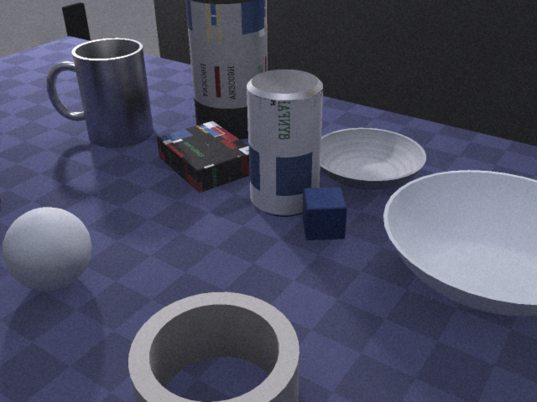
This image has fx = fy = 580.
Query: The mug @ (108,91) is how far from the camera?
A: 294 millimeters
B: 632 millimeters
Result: B
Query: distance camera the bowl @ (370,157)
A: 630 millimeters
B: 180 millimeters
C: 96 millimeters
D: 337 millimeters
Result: A
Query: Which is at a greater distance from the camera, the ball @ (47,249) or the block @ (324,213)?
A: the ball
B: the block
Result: B
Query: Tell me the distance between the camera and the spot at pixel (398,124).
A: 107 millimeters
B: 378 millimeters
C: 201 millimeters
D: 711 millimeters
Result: D
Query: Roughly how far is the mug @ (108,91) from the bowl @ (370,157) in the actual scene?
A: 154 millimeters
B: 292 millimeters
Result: B
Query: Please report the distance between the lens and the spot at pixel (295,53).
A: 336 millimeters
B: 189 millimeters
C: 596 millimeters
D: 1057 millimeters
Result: D
